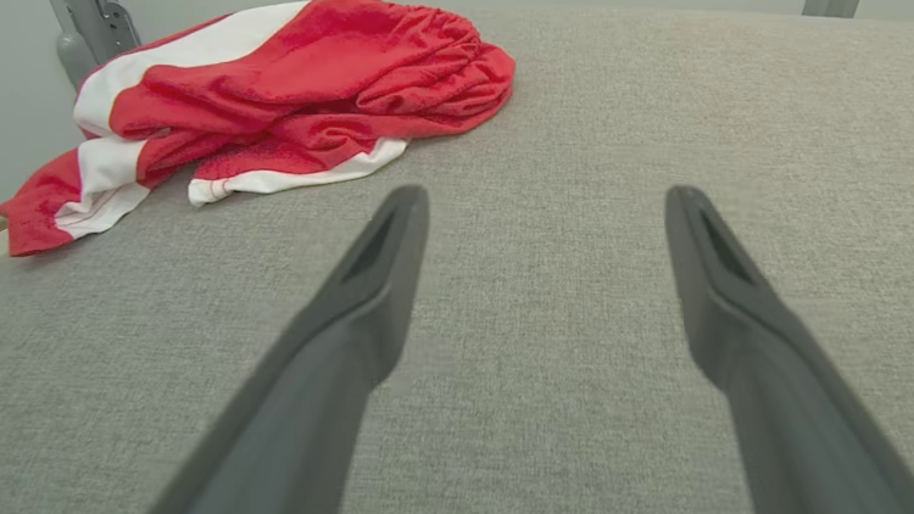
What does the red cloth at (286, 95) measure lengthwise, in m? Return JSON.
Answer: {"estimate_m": 0.225}
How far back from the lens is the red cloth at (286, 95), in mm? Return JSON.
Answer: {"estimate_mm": 301}
